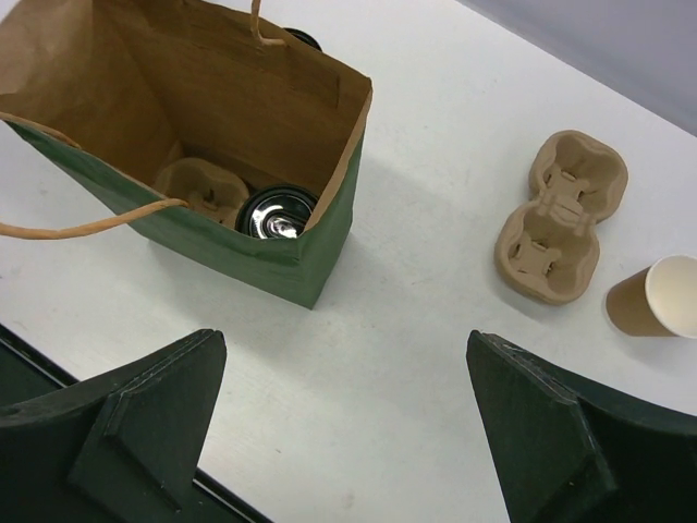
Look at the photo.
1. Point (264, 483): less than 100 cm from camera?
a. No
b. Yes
b
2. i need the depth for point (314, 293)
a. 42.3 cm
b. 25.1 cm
a
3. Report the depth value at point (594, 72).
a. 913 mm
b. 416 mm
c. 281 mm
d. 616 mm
d
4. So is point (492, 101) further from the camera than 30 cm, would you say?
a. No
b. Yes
b
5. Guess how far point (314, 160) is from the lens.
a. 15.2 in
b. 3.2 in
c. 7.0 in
a
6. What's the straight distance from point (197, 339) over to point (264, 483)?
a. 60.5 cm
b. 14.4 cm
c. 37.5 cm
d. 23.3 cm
c
